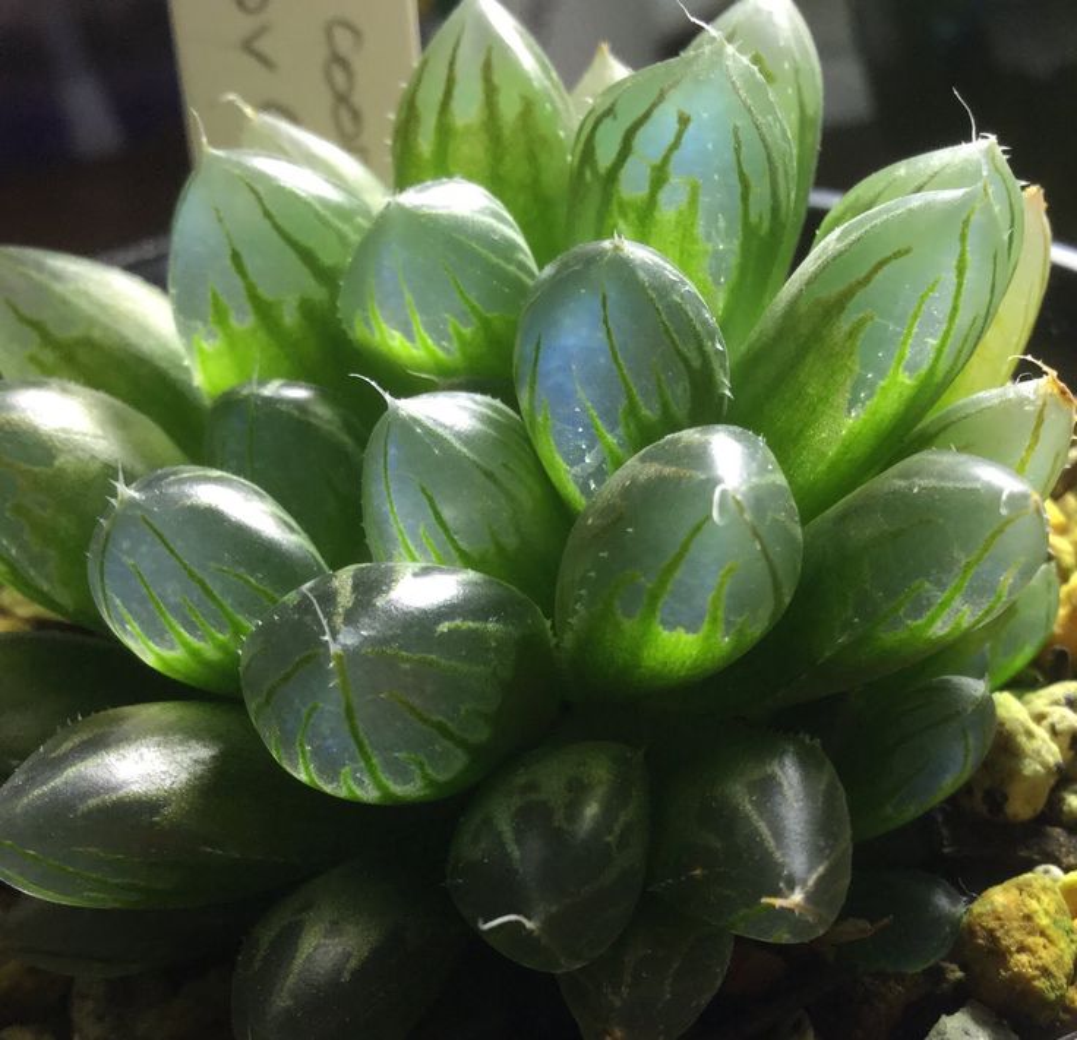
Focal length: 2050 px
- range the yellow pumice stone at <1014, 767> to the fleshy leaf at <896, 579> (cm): 2
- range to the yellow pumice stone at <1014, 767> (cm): 12
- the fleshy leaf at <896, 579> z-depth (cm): 10
